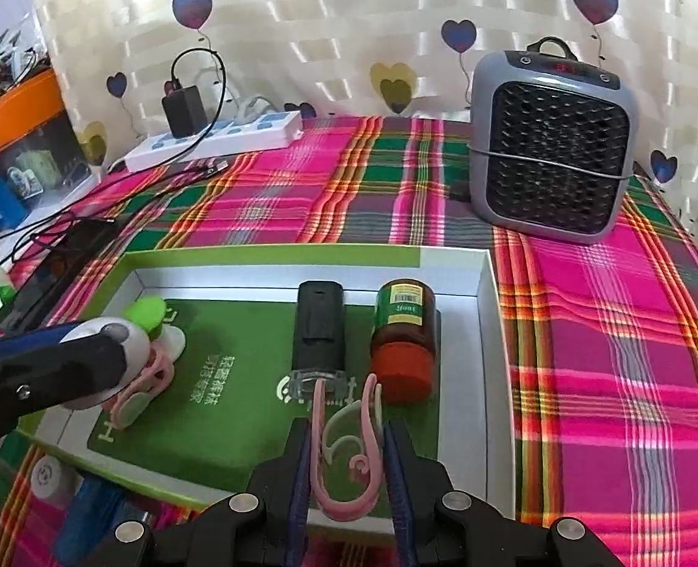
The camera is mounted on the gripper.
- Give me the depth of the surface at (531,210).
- 23.7 centimetres
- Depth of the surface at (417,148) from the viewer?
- 38.8 centimetres
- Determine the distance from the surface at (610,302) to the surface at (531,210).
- 8.2 centimetres
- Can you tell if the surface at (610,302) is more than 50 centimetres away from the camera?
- No
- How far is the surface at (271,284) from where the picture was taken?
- 23.2 centimetres
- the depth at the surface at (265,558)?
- 5.8 centimetres
